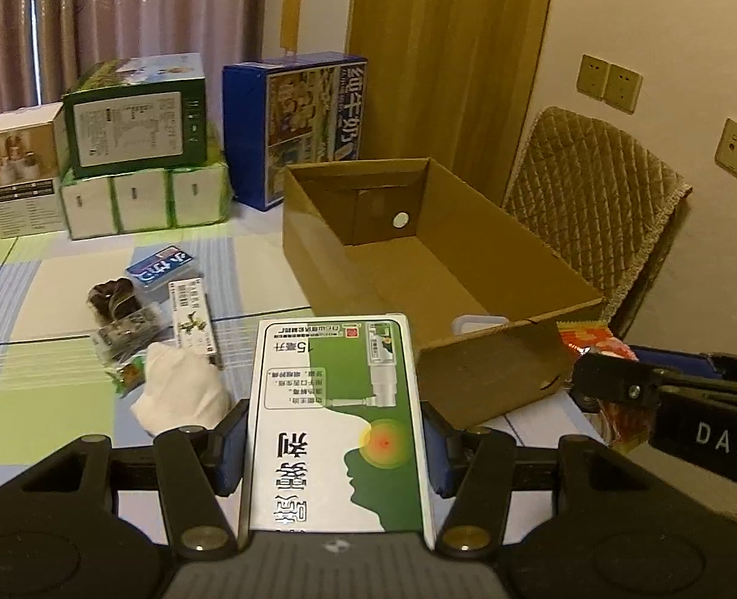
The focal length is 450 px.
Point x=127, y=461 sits 85 millimeters from the camera.
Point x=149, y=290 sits 477 millimeters from the camera.
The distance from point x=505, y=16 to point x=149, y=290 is 944 millimeters.
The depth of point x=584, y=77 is 851 millimeters.
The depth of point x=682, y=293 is 741 millimeters.
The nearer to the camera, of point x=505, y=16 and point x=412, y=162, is point x=412, y=162.
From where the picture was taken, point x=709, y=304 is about 683 millimeters away.
